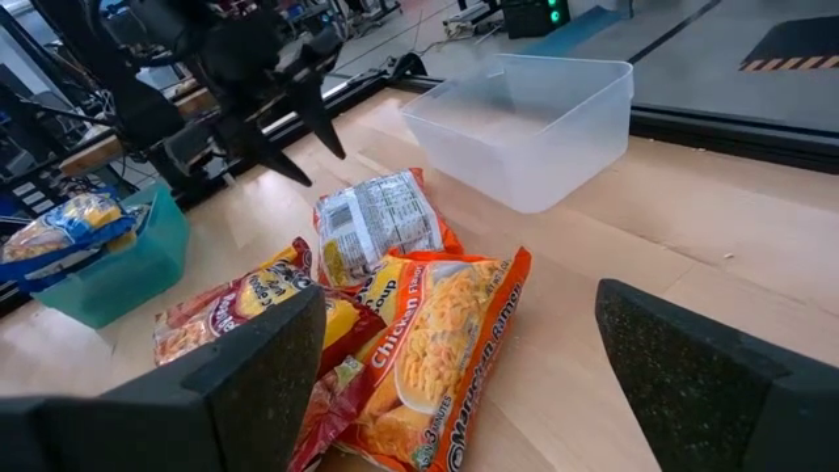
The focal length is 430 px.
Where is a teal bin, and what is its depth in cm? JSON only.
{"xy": [100, 293], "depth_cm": 44.9}
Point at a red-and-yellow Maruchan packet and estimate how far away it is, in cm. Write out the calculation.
Position in the image: (376, 216)
Opposite edges: (320, 248), (435, 210)
Apparent size = √((435 − 320)² + (248 − 210)²) = 121 px
True size ≈ 9.4 cm
Depth = focal length × true size ÷ apparent size = 430 × 9.4 ÷ 121 = 33.4 cm
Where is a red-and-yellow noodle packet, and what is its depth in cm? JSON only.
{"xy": [207, 315], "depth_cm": 26.5}
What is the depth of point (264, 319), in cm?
8.6
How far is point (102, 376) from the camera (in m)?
0.388
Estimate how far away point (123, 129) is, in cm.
58.8
